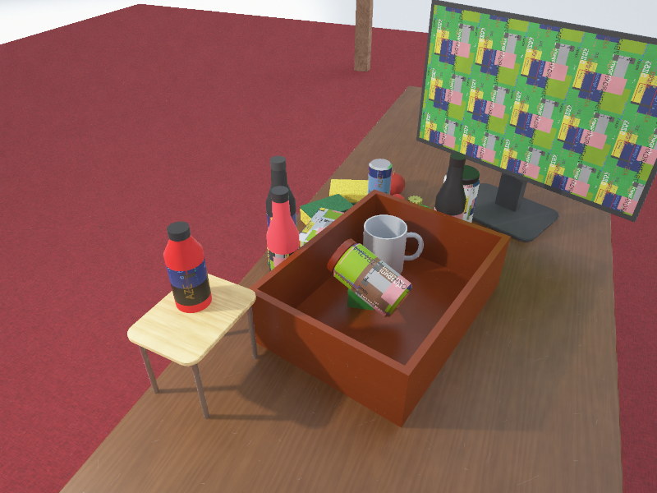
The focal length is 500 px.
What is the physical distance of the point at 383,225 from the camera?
3.436 ft

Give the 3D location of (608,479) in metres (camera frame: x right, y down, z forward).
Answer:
(0.385, 0.320, 0.692)

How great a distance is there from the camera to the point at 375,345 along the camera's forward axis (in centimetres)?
88.4

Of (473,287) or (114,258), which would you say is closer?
(473,287)

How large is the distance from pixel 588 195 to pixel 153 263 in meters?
1.658

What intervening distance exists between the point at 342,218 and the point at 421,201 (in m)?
0.323

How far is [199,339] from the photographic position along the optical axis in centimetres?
71.0

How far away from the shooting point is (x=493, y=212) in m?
1.214

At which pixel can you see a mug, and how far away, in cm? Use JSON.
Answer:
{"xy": [389, 246], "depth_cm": 97.7}

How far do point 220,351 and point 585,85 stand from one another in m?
0.847

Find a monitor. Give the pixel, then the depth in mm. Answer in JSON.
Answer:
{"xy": [541, 112], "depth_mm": 1054}

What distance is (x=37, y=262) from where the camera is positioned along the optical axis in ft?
6.922

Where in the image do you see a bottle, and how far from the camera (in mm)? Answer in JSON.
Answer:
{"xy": [186, 269], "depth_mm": 704}

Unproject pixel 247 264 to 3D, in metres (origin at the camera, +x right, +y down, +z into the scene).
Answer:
(-0.337, 0.074, 2.099)

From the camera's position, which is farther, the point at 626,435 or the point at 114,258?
the point at 114,258

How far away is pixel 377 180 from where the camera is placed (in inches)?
45.26

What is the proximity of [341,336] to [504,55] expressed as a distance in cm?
71.3

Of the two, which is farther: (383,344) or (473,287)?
(383,344)

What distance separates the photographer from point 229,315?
748mm

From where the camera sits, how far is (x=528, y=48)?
1.017m

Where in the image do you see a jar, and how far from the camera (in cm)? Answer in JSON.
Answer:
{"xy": [369, 277], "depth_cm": 86.4}
